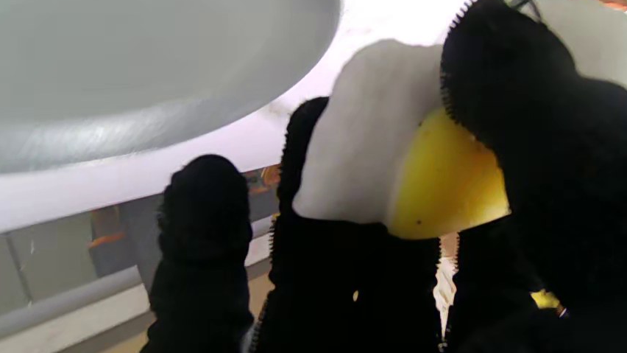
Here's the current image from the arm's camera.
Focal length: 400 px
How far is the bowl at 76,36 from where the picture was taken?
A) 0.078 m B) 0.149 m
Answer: B
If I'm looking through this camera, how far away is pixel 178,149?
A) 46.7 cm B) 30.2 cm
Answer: B
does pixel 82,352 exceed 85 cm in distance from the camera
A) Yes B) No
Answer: B
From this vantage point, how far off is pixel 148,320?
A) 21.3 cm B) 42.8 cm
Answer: B
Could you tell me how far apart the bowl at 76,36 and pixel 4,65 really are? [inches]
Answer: 0.9 in.
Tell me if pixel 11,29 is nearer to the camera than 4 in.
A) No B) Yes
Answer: A
